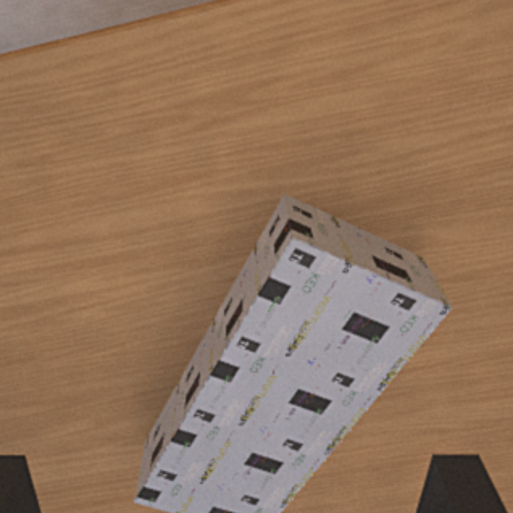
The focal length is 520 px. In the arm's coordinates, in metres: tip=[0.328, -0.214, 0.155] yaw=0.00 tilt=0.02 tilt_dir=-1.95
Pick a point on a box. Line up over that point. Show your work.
Box: pixel (286, 368)
Where the gripper would land: (236, 129)
Offset right in the picture: about 0.032 m
Offset up in the picture: about -0.128 m
Picture right, in the arm's axes = (cos(yaw), sin(yaw)) = (cos(0.00), sin(0.00)) = (1.000, 0.000)
Picture up, in the arm's axes = (-sin(yaw), cos(yaw)) = (0.000, 1.000)
Move = offset right * picture right + offset up * picture up = 0.032 * (1.000, 0.000) + (-0.128) * (0.000, 1.000) = (0.032, -0.128) m
Goal = tip + move = (0.328, -0.214) + (0.032, -0.128) = (0.360, -0.342) m
Length of the move = sqrt(0.032^2 + (-0.128)^2) = 0.132 m
Already lined up (within 0.02 m)? 0.132 >= 0.02, so no
